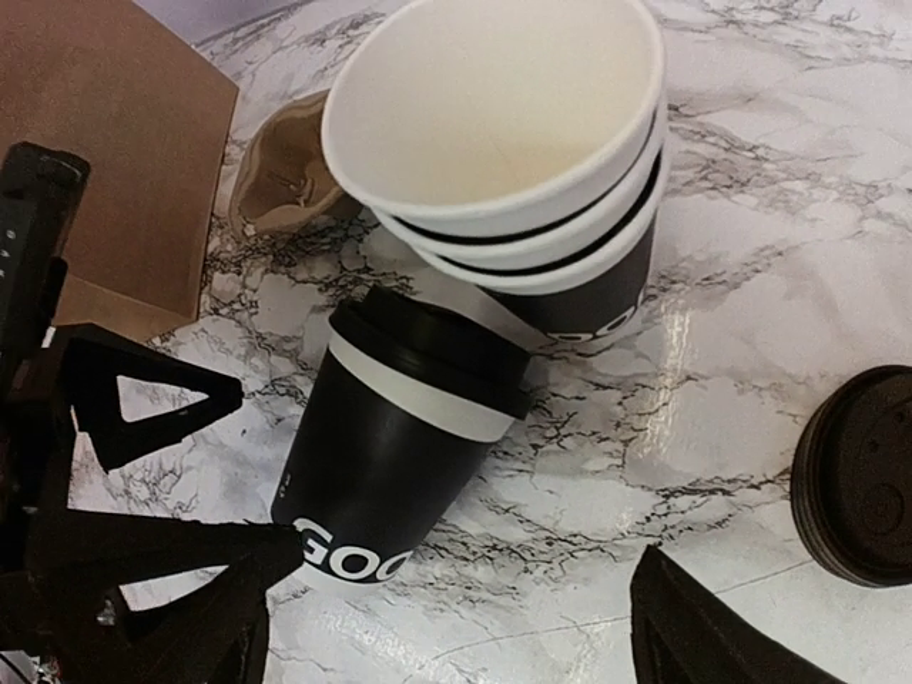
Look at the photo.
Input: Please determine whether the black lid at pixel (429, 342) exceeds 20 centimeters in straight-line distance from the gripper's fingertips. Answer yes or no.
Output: no
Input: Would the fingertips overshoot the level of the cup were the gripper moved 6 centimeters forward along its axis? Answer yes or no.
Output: no
